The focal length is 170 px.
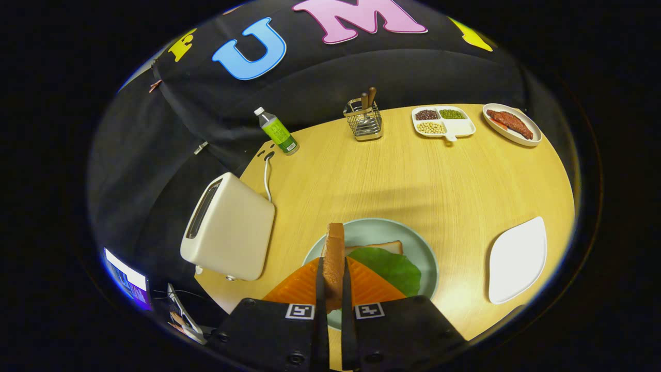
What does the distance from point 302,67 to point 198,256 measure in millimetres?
672

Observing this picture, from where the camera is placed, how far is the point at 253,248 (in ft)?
0.936

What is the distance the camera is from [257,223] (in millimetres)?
314

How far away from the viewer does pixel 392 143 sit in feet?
1.267

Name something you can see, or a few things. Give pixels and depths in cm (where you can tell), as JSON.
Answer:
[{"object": "white tray", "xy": [516, 259]}, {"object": "toaster", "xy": [230, 232], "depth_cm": 24.9}, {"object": "upright bread slice", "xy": [334, 259]}, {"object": "greens", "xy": [392, 268]}, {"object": "plate", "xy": [421, 248], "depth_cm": 19.8}]

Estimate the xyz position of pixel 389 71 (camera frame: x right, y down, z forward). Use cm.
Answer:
(17.6, -45.6, 39.4)

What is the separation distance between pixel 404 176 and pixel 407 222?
0.109 m

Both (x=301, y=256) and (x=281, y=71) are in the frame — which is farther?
(x=281, y=71)

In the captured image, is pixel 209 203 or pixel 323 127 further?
pixel 323 127

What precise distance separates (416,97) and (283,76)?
493 millimetres

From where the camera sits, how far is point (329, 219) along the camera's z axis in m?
0.318

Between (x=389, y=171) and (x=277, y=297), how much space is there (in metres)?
0.318

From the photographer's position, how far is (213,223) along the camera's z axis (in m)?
0.220

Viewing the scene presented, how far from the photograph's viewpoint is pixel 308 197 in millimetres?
385

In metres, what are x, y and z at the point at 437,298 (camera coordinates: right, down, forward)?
(0.136, 0.162, 0.151)

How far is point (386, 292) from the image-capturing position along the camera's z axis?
0.278 feet

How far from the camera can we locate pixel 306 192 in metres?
0.399
